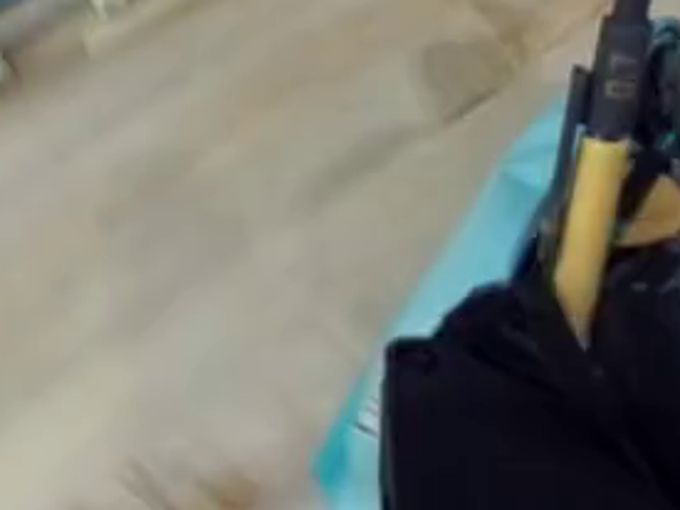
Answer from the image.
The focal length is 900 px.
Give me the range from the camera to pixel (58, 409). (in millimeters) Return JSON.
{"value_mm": 404}
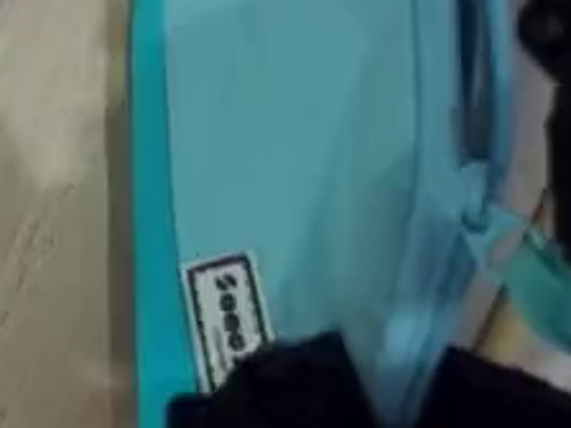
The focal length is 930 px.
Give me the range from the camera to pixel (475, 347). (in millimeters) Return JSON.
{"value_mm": 278}
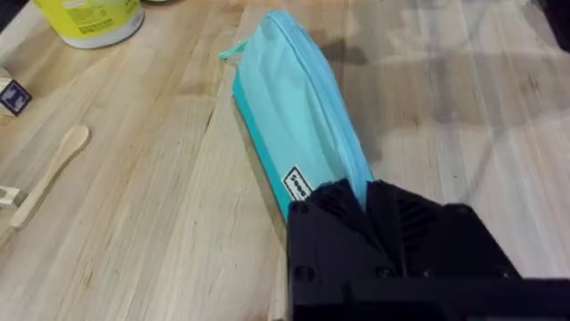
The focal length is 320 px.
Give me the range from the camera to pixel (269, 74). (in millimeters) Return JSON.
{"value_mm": 246}
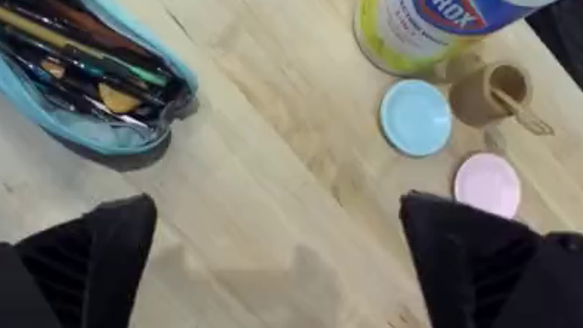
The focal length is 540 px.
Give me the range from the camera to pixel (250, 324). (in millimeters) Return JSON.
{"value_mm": 497}
